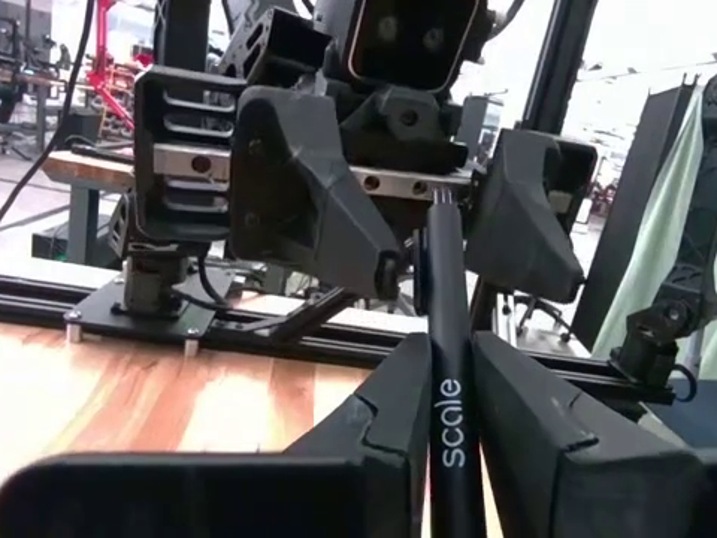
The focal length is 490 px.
what depth is the thin black pen at (x=445, y=404) at
The depth of the thin black pen at (x=445, y=404) is 3.6 inches.
